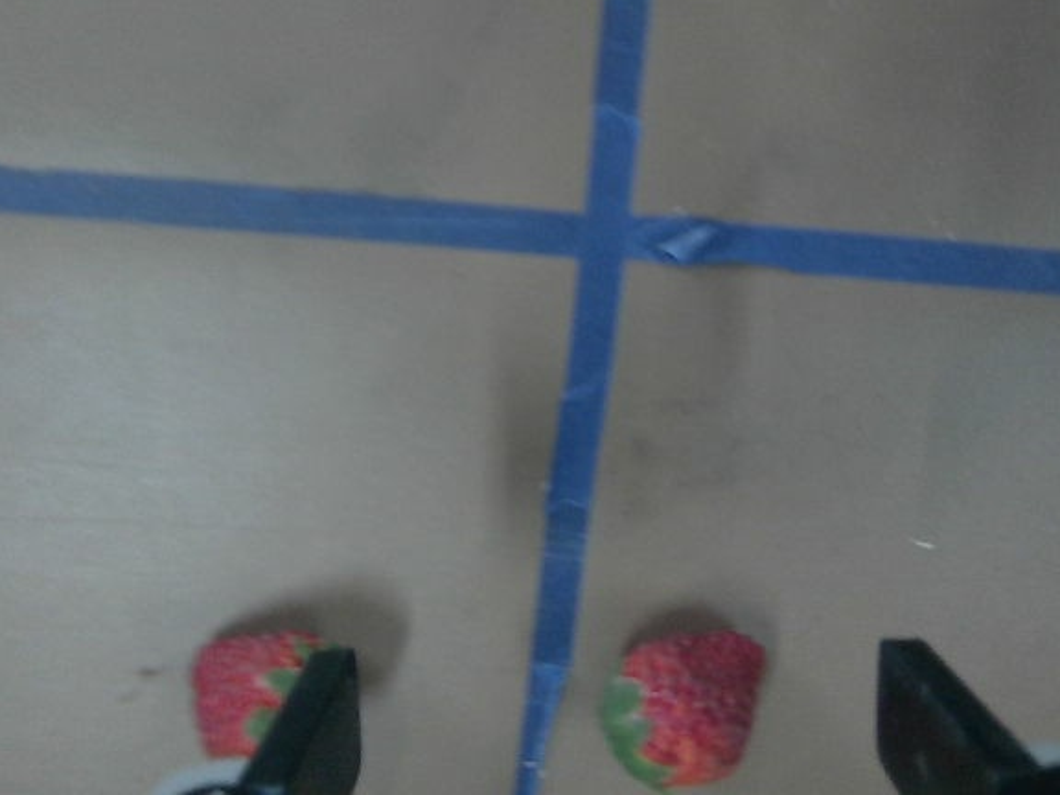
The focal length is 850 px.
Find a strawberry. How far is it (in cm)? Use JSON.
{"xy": [681, 698], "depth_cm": 17.7}
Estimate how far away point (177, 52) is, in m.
0.175
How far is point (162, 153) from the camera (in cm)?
17.8
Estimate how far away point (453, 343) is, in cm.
18.8
